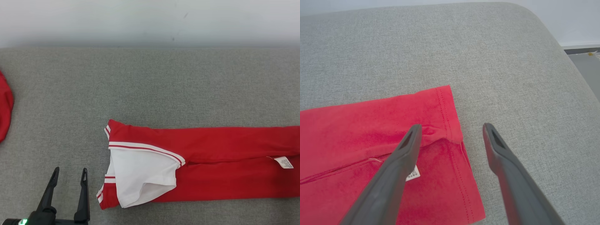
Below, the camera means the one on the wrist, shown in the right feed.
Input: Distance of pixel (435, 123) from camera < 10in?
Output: Yes.
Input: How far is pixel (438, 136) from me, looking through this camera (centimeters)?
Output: Estimated at 17cm.
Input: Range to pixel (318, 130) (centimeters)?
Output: The depth is 17cm.
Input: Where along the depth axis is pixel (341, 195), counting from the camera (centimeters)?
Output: 15cm.
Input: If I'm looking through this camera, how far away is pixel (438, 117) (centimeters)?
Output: It's 18cm away.
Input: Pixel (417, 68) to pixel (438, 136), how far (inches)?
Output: roughly 4in
